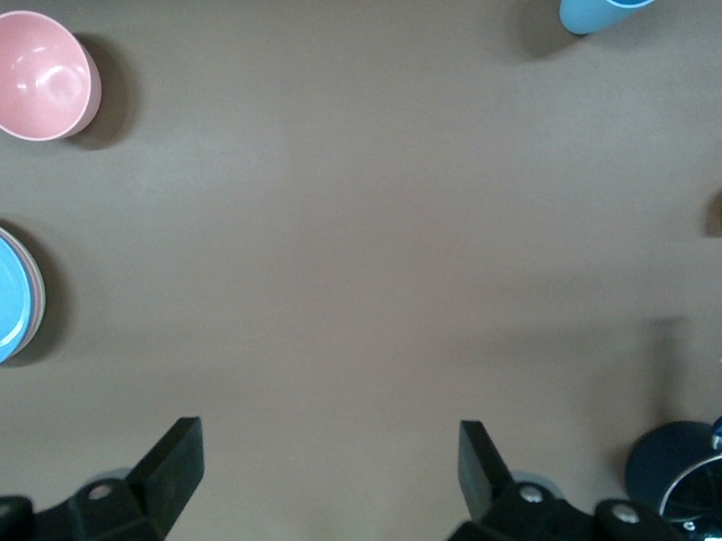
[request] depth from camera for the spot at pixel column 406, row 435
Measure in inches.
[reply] Its depth is about 23.3in.
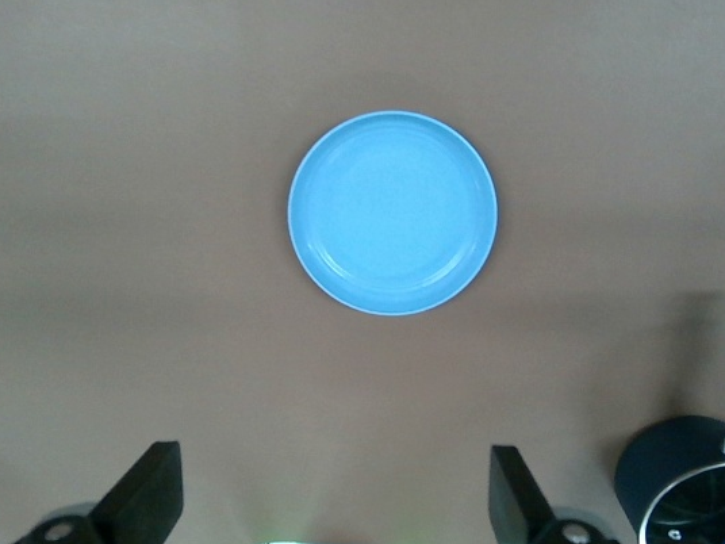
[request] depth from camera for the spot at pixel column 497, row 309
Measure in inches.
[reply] Its depth is about 21.2in.
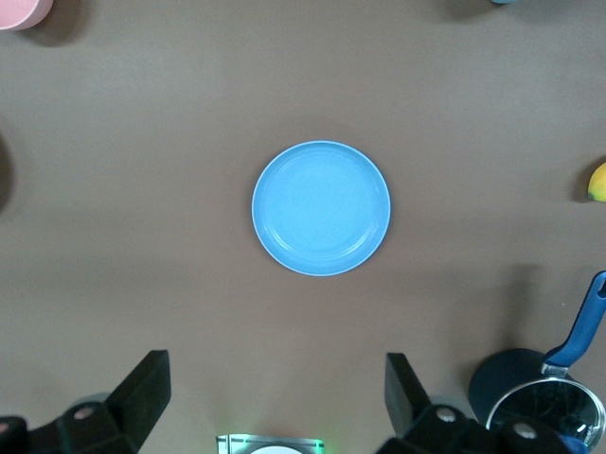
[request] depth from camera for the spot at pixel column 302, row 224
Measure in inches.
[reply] Its depth is about 21.5in.
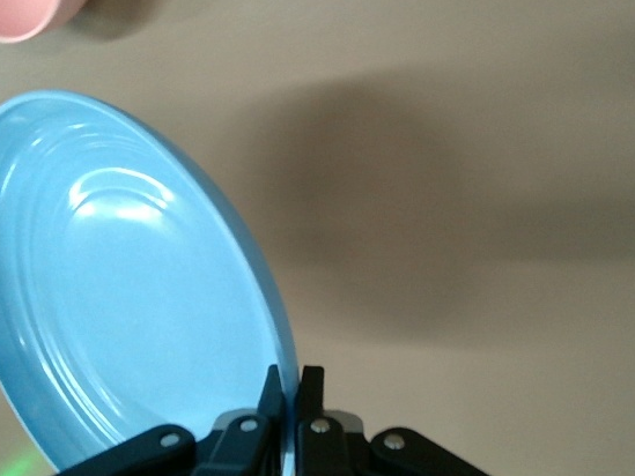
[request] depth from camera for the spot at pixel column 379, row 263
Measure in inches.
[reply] Its depth is about 13.1in.
